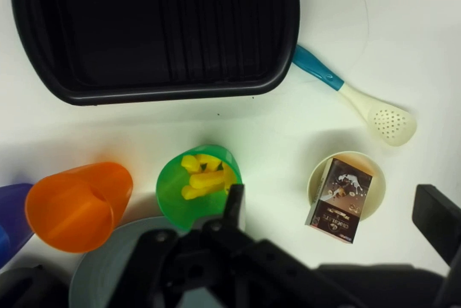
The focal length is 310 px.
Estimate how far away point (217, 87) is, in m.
0.300
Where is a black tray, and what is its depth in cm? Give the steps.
Position in the image: (163, 96)
Edges: (26, 53), (294, 53)
Span in pixels = 294 − 26 = 268 px
True span ≈ 25.8 cm
Depth = focal length × true span ÷ span in pixels = 310 × 25.8 ÷ 268 = 29.8 cm
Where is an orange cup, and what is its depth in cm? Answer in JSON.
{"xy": [78, 207], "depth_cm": 34.0}
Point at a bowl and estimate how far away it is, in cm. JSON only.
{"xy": [377, 194], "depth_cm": 33.0}
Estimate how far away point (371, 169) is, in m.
0.319
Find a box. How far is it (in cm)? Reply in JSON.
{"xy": [342, 198], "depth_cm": 30.7}
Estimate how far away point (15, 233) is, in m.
0.306
